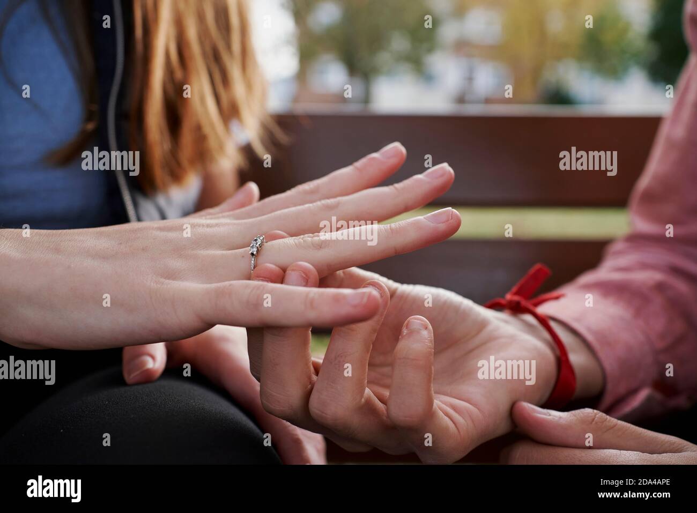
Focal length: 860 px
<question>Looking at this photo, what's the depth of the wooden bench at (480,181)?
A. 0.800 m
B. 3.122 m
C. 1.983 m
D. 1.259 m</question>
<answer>A.</answer>
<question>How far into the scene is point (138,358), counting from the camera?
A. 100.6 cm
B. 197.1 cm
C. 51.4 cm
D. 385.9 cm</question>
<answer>C.</answer>
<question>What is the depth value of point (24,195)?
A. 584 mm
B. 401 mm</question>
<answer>A.</answer>
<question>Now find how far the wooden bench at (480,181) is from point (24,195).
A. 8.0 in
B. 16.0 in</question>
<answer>B.</answer>
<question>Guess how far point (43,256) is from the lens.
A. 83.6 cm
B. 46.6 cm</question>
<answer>B.</answer>
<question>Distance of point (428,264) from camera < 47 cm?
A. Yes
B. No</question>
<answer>B.</answer>
